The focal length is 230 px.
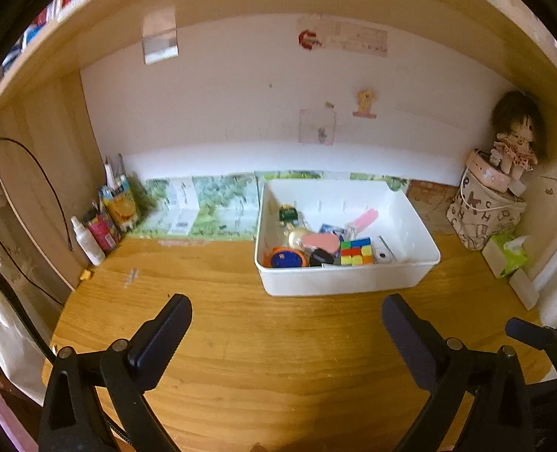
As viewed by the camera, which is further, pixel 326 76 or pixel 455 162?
pixel 455 162

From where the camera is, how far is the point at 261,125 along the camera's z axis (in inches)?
16.53

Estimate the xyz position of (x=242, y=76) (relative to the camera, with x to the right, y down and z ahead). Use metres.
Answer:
(-0.069, -0.277, 0.354)

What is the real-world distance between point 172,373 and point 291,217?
0.370m

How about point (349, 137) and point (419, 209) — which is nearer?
point (349, 137)

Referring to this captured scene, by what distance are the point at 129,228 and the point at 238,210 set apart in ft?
0.980

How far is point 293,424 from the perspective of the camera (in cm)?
21.7

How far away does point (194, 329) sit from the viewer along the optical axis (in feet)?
1.068

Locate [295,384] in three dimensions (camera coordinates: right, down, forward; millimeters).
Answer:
(22, 221, 262)

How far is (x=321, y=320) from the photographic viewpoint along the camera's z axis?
13.24 inches

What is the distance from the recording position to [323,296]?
14.51 inches

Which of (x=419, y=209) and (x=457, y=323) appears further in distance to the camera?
(x=419, y=209)

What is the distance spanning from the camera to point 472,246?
0.416 m

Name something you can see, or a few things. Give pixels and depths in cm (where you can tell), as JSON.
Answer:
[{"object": "colour cube", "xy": [355, 252], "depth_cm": 36.4}, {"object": "white plastic bin", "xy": [343, 279], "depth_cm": 33.0}, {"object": "wooden desk", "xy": [246, 335], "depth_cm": 32.1}, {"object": "green bottle", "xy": [288, 213], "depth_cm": 47.3}, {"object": "doll", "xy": [514, 142]}, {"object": "printed fabric bag", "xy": [480, 213]}]

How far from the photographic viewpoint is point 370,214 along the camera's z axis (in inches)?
19.53

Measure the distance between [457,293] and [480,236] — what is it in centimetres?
17.7

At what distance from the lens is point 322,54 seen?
31.8 cm

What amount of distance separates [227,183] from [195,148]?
111mm
